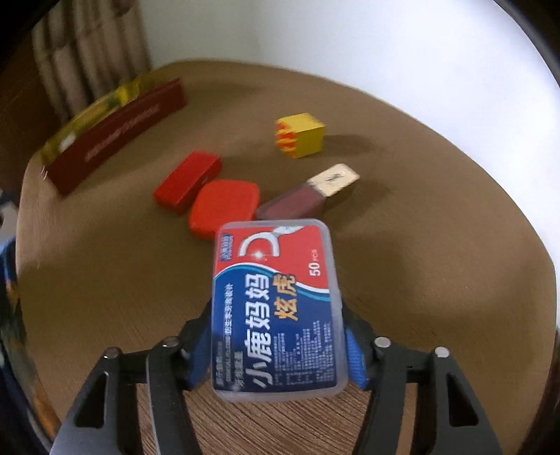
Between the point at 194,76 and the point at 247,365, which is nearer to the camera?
the point at 247,365

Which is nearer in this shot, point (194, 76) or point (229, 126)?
point (229, 126)

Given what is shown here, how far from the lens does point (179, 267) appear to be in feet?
0.46

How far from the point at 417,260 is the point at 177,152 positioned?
0.847ft

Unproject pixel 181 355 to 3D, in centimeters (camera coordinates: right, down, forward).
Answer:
(-3.7, 4.4, 6.7)

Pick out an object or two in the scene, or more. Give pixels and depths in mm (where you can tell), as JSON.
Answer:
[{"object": "clear floss-pick box", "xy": [277, 308]}, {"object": "orange case", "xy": [224, 206], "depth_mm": 147}, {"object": "maroon block", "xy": [297, 203], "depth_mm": 147}]

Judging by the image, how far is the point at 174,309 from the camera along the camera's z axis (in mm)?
126

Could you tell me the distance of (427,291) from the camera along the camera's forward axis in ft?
0.45

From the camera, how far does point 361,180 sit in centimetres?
18.9

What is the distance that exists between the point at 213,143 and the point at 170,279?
0.498 feet

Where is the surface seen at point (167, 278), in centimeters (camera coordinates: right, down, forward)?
(-7.9, 2.8, 13.7)

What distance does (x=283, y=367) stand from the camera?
7.6 centimetres

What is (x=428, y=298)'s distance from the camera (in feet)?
0.44

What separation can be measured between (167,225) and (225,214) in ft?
0.18

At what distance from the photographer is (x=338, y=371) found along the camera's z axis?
0.07 metres

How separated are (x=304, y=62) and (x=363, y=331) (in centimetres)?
47.0

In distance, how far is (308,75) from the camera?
0.34m

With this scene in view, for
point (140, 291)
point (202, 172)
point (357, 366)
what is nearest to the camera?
point (357, 366)
